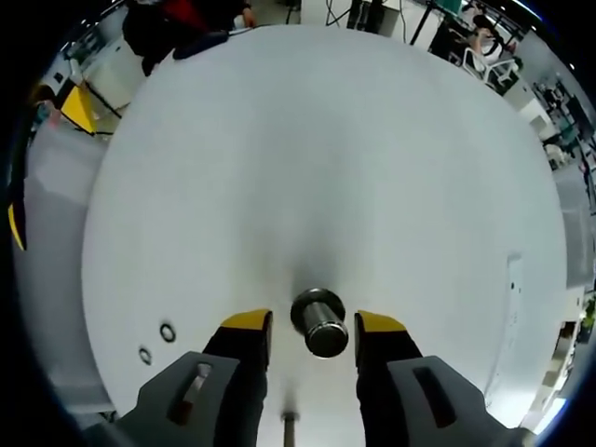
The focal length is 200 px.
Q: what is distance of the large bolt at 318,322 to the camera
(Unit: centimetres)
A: 7.8 centimetres
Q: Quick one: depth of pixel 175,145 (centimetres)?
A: 16.2 centimetres
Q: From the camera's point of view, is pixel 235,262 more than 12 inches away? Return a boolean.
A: false
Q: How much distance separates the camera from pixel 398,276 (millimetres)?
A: 144 millimetres
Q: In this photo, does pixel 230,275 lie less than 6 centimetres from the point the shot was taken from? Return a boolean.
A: false
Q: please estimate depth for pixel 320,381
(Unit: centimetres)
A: 12.5 centimetres
